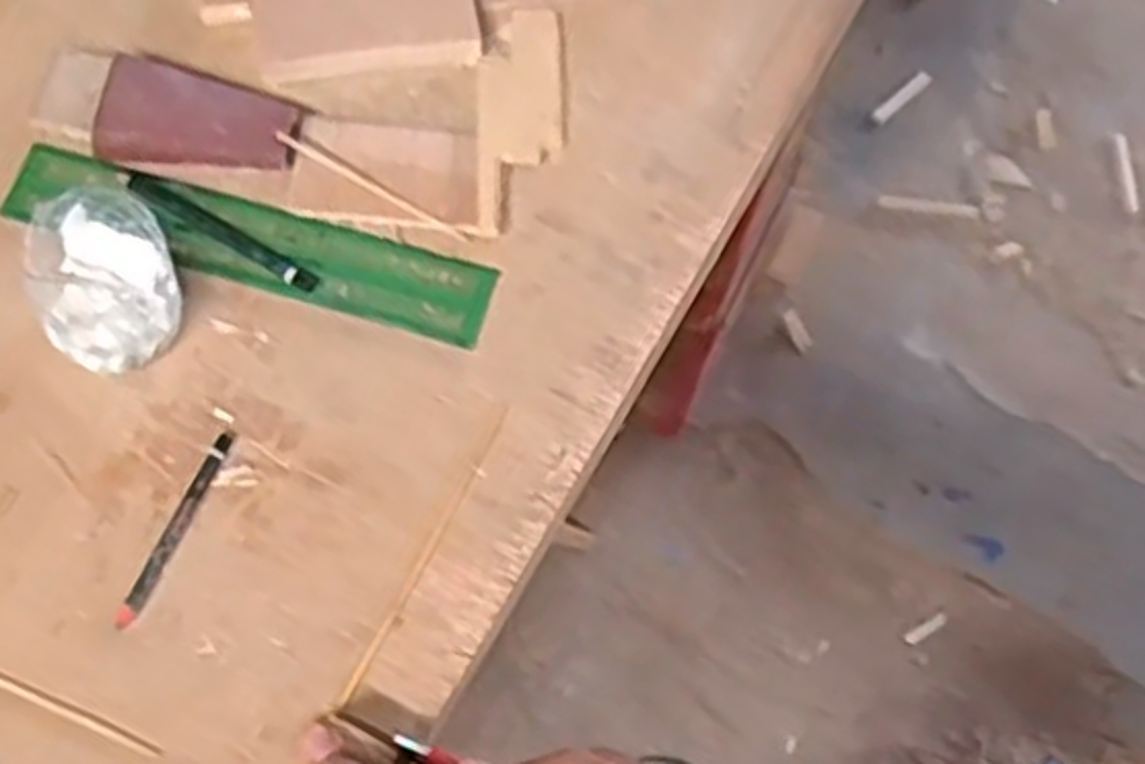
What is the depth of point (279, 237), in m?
0.653
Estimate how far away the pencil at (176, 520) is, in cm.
60.9
